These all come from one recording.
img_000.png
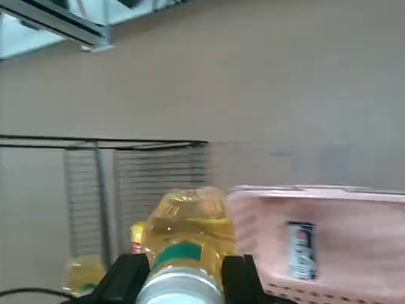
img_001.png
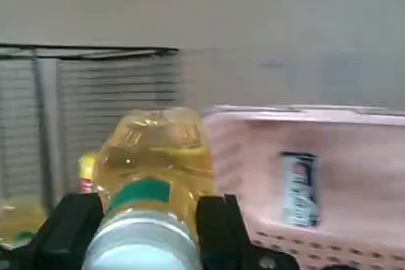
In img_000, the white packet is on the right.
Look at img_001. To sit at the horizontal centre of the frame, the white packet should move left.
